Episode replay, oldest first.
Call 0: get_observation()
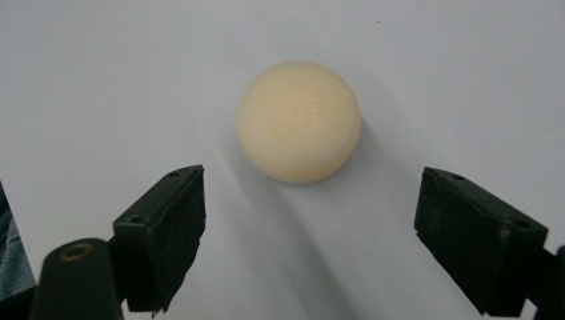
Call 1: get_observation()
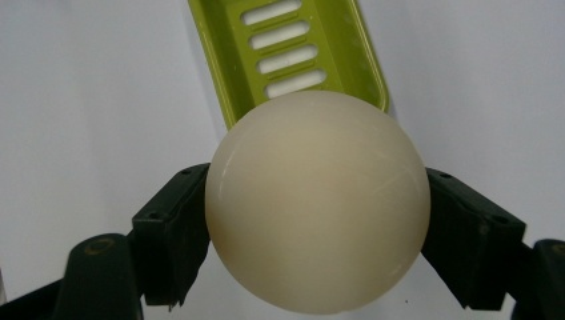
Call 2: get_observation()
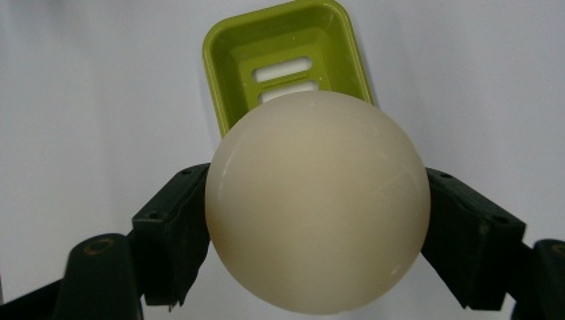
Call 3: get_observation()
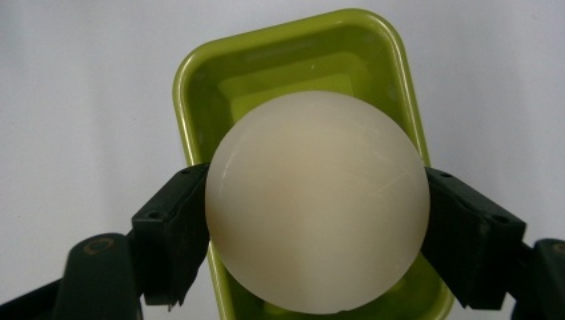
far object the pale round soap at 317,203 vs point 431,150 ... point 431,150
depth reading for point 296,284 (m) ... 0.077
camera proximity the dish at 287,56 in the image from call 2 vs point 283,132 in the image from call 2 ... point 283,132 in the image from call 2
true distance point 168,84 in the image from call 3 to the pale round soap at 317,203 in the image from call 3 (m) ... 0.116
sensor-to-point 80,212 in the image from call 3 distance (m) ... 0.154
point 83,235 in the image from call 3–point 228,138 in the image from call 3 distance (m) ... 0.126
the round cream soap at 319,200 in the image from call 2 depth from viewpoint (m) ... 0.074
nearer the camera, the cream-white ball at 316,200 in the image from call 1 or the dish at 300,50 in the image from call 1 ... cream-white ball
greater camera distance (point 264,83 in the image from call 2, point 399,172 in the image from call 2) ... point 264,83 in the image from call 2
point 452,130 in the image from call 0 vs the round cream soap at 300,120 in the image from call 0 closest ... round cream soap at 300,120 in the image from call 0
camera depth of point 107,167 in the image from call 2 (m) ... 0.210
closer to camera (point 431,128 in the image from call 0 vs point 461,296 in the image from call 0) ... point 461,296 in the image from call 0
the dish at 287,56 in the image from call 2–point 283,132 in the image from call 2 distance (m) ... 0.142
